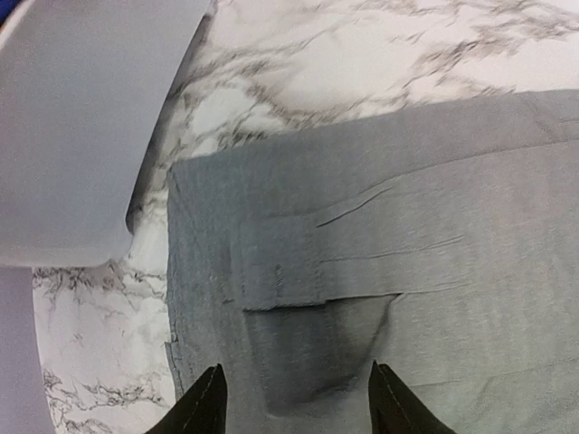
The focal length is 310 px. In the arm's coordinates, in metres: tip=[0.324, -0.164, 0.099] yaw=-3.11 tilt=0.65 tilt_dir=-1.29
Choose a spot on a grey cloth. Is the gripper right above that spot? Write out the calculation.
Grey cloth: at (407, 239)
Spot straight below the gripper: (326, 335)
Gap right in the picture ≈ 0.054 m
Gap up in the picture ≈ 0.059 m
Picture right, in the arm's axes = (cos(yaw), sin(yaw)) = (cos(-3.11), sin(-3.11)) = (-1.000, -0.032)
Picture up, in the arm's axes = (-sin(yaw), cos(yaw)) = (0.032, -1.000)
Move = gap right × picture right + gap up × picture up = 0.054 × (-1.000, -0.032) + 0.059 × (0.032, -1.000) = (-0.052, -0.061) m
Goal = tip + move = (0.324, -0.164) + (-0.052, -0.061) = (0.272, -0.225) m
Length of the move = √((-0.052)² + (-0.061)²) = 0.080 m
Lined up (within 0.02 m)? 0.080 ≥ 0.02, so no
